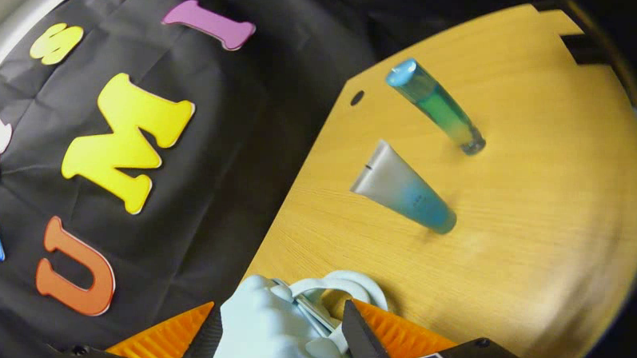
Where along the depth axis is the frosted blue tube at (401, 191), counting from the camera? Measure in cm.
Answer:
20.4 centimeters
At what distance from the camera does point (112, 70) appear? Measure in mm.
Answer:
508 millimeters
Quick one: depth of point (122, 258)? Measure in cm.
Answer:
49.9 centimeters
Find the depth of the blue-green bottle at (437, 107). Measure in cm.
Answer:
22.9 centimeters
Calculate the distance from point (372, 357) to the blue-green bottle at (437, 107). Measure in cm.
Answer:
24.2 centimeters
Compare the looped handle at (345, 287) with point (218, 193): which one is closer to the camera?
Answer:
the looped handle at (345, 287)
